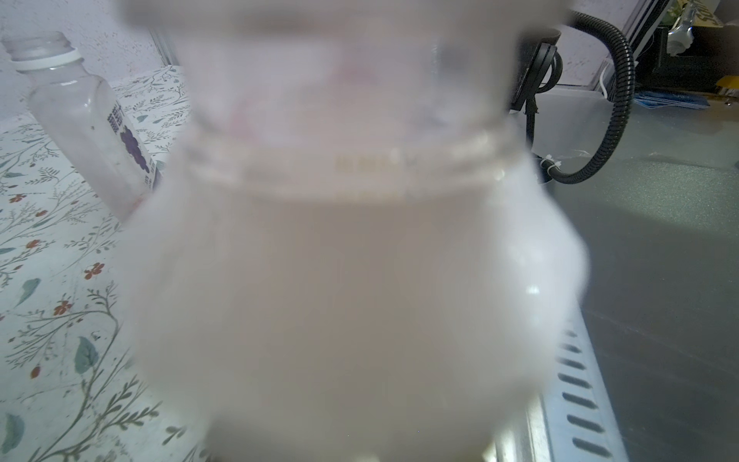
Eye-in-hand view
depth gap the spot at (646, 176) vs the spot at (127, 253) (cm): 5.5
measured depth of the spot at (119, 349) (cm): 18.8
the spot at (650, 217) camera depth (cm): 25.8
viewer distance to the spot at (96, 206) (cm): 29.6
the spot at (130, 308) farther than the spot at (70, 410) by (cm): 4.7
